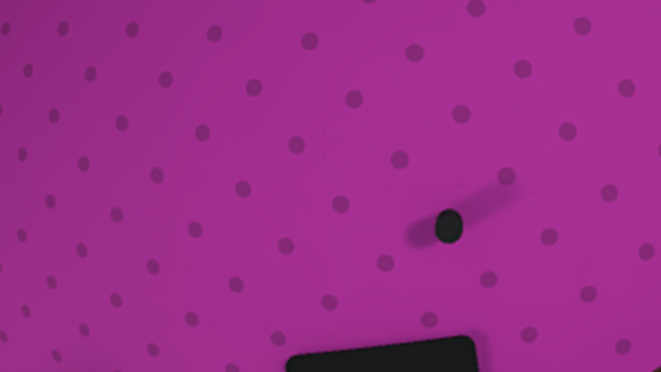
**How much distance separates the camera from the cap seen at (448, 226)? (Unit: metres) A rough figure will do. Just the number.**
0.36

**Please give distance of the surface at (417, 78) from the cap seen at (448, 226). (Unit: metres) A rough figure will do. Just the number.**
0.11

**How far into the scene is the surface at (417, 78), counting from the camera? (Unit: metres) A rough figure will do. Just the number.**
0.38

**Camera-to-surface at (145, 116) range? (Unit: metres) A rough figure will do. Just the number.**
0.43

**Range to the surface at (629, 135)? (Unit: metres) A rough figure will do. Just the number.**
0.35

**How far away does the surface at (336, 99) sit from the point where this was shot? (Unit: metres) A rough figure will do. Just the number.**
0.40

**I want to know how far the surface at (370, 371) is from the camera. (Unit: metres) A rough figure will do. Just the number.**
0.41

